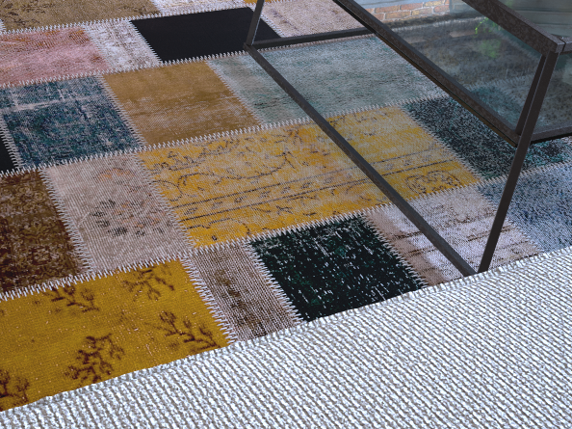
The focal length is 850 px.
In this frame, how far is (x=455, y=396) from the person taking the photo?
668mm

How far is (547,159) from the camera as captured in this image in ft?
5.54

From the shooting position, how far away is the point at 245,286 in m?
1.29

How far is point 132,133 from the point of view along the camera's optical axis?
159 centimetres

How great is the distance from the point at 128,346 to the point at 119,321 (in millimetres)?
51

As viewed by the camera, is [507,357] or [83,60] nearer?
[507,357]

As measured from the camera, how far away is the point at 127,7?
6.65 ft

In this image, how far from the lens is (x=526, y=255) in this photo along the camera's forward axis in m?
1.43

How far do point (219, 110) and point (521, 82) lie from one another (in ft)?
1.88

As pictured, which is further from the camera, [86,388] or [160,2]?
[160,2]

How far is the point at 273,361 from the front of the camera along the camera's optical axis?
2.32 feet

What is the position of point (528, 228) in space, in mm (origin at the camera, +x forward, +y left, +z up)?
(1496, -419, -25)

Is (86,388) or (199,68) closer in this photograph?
(86,388)

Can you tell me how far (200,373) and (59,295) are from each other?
0.60 m

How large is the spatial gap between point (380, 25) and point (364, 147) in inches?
9.0

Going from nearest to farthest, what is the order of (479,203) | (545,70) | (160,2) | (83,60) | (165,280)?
(545,70), (165,280), (479,203), (83,60), (160,2)

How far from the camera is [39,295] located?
48.1 inches

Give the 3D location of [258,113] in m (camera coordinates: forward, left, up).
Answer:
(1.71, 0.06, 0.20)

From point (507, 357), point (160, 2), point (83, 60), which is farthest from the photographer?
point (160, 2)

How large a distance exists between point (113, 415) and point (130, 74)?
1230 mm

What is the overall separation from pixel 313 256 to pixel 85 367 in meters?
0.42

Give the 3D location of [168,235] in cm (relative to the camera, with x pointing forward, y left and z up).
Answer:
(137, 19, -3)

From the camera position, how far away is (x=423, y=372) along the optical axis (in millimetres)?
694
